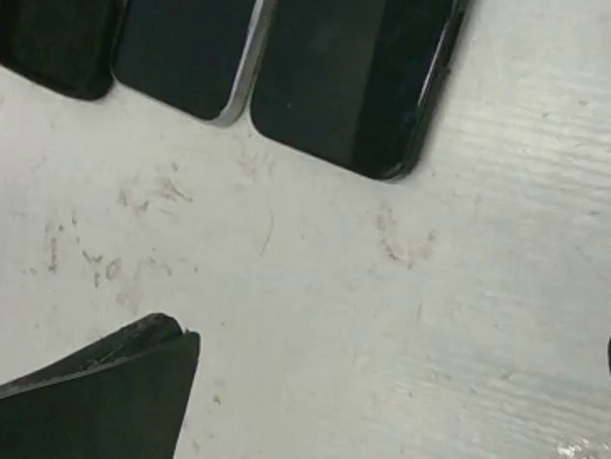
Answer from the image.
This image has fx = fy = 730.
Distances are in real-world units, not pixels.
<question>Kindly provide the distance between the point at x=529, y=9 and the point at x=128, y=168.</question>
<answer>180mm</answer>
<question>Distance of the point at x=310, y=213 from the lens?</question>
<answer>266mm</answer>
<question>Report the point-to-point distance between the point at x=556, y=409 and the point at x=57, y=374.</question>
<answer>155mm</answer>
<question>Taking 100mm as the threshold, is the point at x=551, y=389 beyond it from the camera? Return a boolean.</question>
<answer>true</answer>
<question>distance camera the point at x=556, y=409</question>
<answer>213mm</answer>
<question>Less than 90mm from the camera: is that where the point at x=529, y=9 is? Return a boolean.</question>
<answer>false</answer>
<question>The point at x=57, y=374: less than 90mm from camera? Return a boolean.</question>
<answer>false</answer>
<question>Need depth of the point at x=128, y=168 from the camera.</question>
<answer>320mm</answer>
